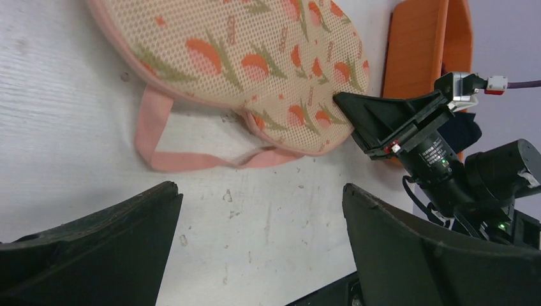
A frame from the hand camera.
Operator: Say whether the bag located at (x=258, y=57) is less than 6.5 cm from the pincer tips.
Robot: no
